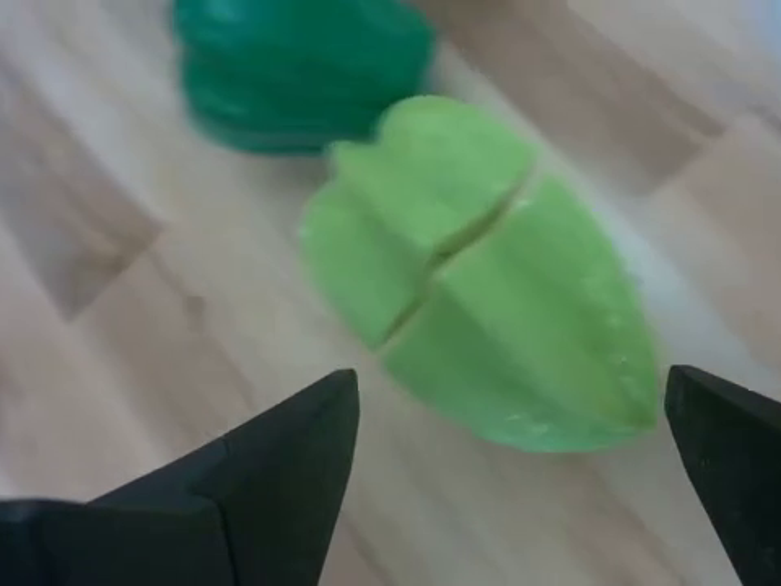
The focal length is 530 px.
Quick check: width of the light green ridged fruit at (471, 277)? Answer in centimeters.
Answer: Approx. 4.6 centimeters.
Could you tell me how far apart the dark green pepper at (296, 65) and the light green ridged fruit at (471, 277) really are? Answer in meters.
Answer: Approx. 0.063 meters.
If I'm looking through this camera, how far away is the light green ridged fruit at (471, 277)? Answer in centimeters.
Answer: Approx. 8.8 centimeters.
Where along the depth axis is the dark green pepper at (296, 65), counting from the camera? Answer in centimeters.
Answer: Approx. 11.2 centimeters.
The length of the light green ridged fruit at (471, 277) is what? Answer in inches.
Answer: Approx. 2.9 inches.
